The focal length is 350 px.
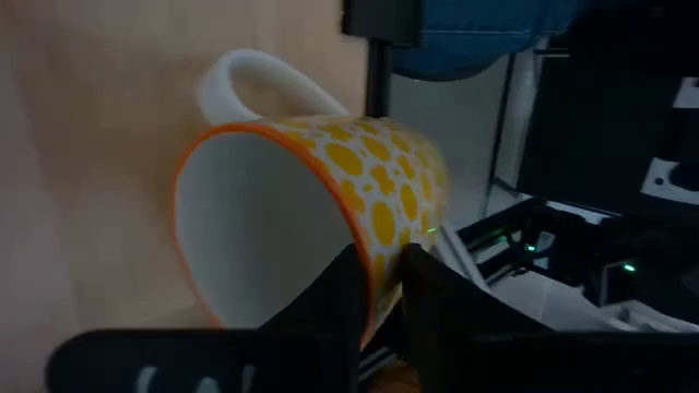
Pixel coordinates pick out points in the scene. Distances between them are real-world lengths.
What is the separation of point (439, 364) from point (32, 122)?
0.473 feet

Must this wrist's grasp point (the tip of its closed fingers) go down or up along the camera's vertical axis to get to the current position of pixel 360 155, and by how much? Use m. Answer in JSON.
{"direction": "up", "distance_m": 0.032}

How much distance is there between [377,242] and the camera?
91 millimetres

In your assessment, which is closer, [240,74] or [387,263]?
[387,263]

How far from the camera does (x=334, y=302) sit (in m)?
0.07

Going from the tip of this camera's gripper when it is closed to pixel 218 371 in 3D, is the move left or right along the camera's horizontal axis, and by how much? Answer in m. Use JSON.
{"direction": "left", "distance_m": 0.023}

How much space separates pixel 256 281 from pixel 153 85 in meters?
0.09

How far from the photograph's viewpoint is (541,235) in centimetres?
37.3

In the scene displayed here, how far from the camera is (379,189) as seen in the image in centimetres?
10.0

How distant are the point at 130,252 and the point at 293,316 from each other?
4.69 inches

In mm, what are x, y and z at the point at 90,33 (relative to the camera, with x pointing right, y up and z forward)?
(-88, 56, 118)

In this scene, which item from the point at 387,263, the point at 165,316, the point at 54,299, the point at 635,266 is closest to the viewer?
the point at 387,263

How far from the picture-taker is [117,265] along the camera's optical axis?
5.77 inches

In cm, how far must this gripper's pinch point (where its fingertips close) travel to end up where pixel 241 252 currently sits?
6.5

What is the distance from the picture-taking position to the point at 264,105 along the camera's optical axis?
164mm

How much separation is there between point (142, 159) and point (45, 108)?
1.30 inches

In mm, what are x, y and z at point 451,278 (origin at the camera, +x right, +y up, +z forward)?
(22, -18, 79)

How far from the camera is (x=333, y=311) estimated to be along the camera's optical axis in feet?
0.21

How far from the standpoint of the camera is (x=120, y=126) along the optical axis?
5.17 inches

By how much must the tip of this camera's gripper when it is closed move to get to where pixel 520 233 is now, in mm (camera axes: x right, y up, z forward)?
(168, -16, 264)

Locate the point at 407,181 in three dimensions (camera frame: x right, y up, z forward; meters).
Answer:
(0.018, 0.006, 0.114)

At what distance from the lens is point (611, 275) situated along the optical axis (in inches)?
12.79

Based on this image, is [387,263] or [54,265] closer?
[387,263]

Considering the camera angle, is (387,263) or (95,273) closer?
(387,263)

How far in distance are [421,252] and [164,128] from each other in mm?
112

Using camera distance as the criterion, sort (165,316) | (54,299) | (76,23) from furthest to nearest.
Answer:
(165,316)
(54,299)
(76,23)

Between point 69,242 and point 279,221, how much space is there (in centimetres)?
7.9
